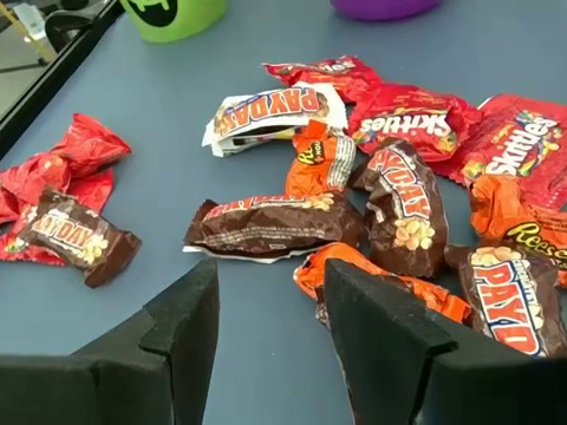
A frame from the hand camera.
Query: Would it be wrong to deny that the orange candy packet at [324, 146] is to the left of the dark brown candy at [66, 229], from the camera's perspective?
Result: No.
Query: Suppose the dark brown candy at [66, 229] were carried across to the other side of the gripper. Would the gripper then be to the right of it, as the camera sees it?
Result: No.
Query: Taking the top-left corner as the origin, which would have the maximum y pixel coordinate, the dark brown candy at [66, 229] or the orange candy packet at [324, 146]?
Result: The dark brown candy.
